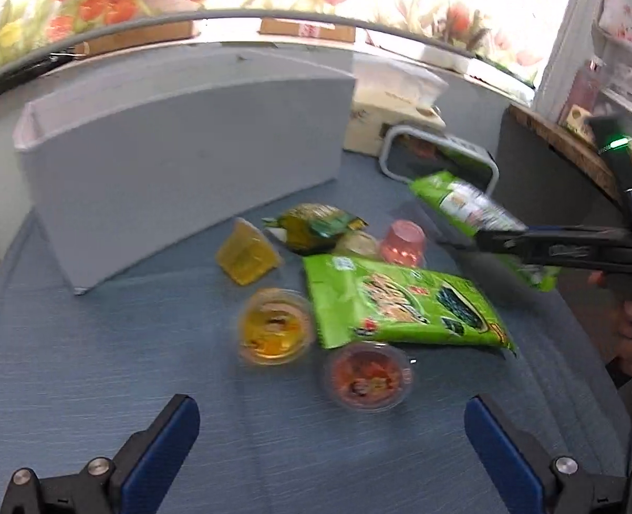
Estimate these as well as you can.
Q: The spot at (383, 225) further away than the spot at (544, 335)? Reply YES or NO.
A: YES
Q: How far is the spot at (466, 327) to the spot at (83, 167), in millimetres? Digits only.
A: 256
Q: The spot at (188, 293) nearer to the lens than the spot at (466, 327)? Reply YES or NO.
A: NO
